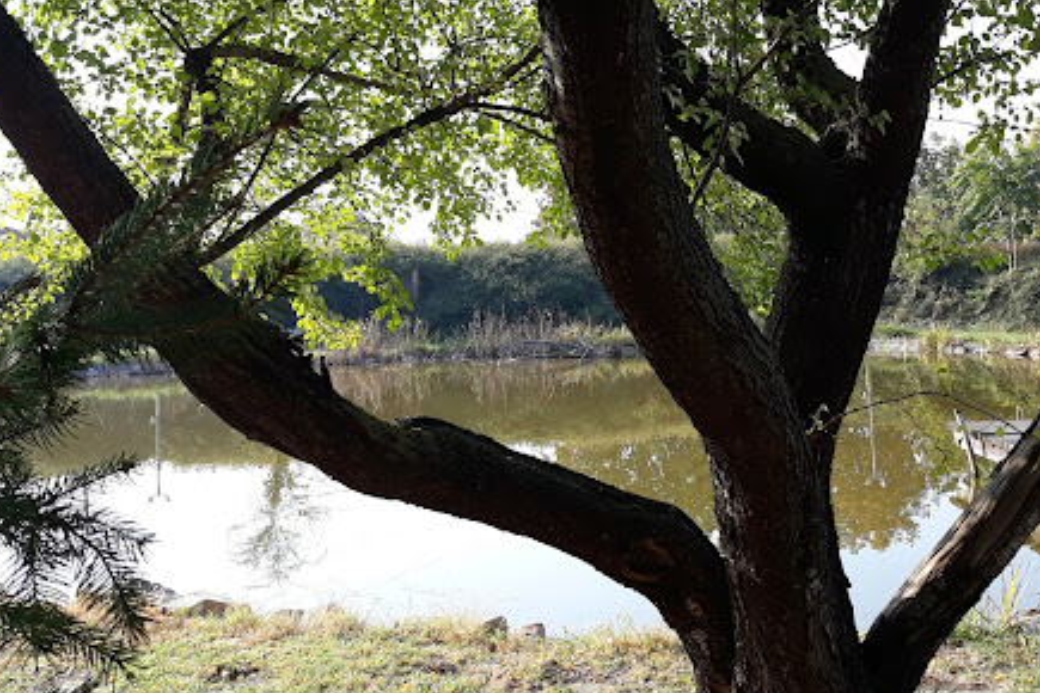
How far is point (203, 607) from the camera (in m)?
6.070
